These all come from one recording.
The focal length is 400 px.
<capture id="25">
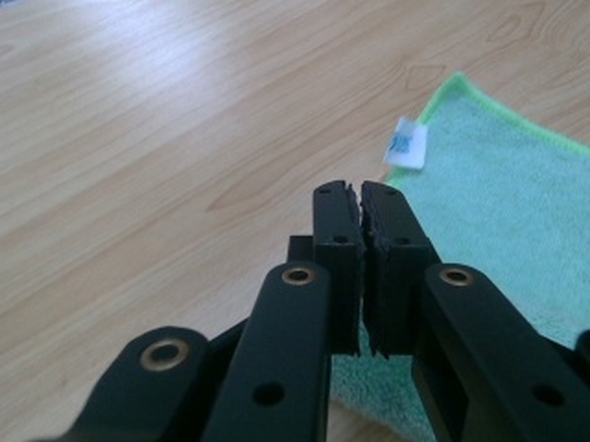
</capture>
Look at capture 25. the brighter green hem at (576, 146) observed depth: 19.2cm
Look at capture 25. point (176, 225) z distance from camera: 18.4cm
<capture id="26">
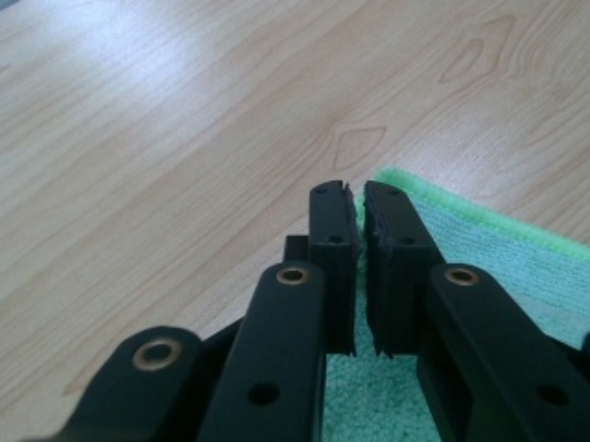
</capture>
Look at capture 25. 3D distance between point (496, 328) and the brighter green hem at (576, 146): 18.1cm
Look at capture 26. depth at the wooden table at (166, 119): 19.0cm
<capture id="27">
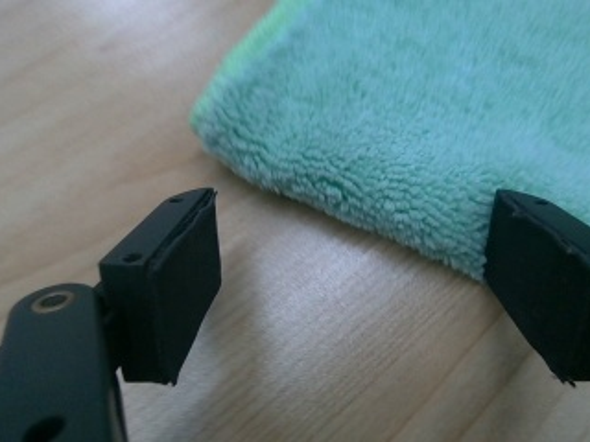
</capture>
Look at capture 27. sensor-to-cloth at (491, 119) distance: 11.1cm
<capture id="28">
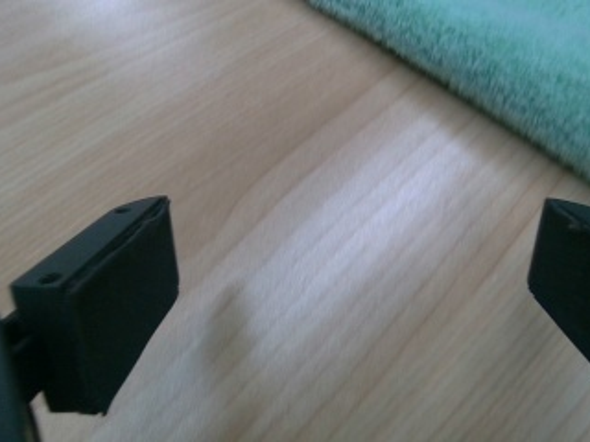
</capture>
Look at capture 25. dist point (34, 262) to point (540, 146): 24.3cm
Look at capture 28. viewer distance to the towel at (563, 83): 12.4cm
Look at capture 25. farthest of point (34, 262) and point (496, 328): point (34, 262)
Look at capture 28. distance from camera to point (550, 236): 8.5cm
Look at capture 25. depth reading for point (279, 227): 18.0cm
